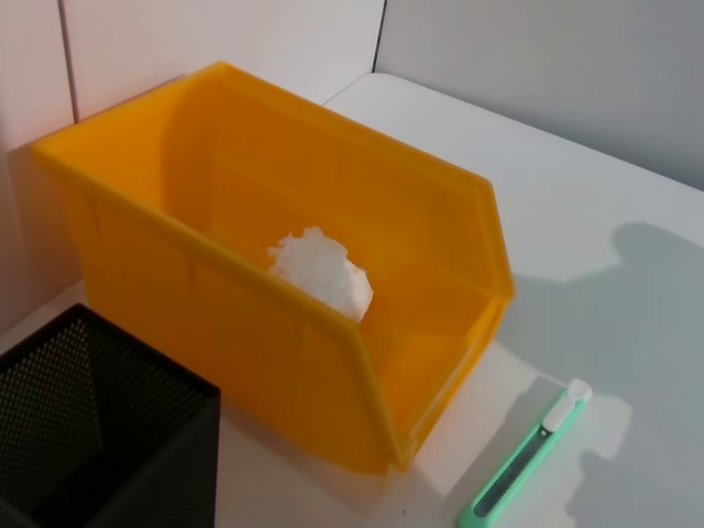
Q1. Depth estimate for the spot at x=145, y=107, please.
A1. 364mm

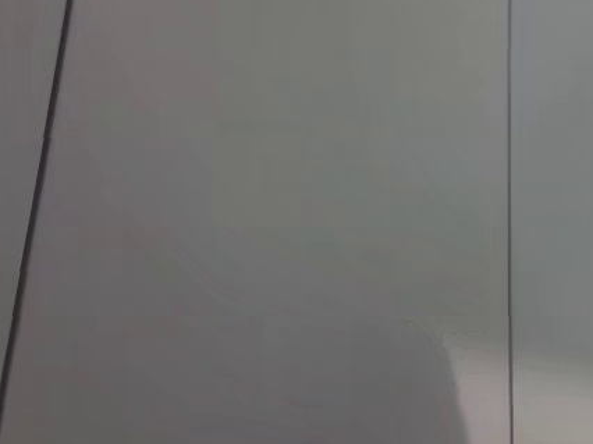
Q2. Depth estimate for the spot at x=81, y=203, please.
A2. 513mm

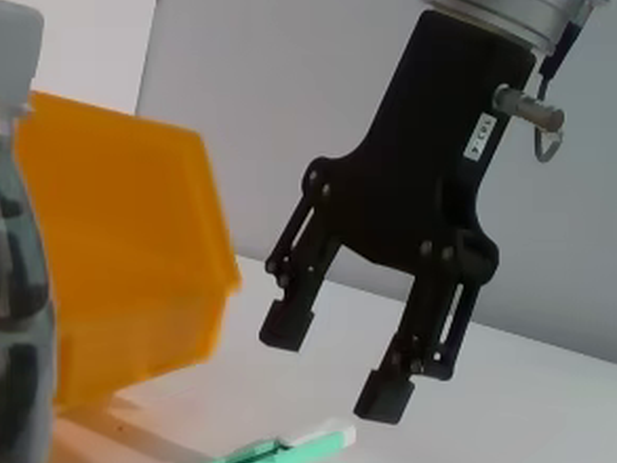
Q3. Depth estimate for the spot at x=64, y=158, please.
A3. 589mm

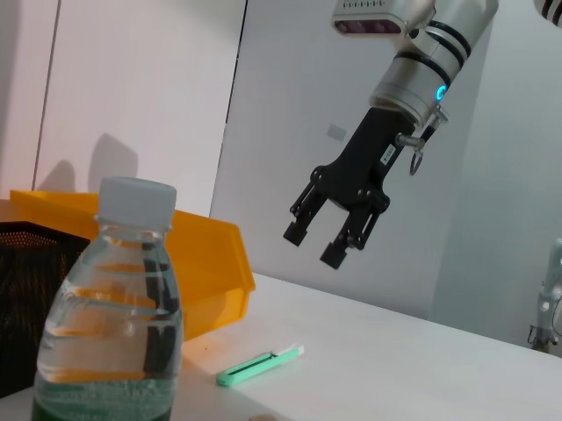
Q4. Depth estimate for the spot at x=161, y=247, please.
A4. 234mm

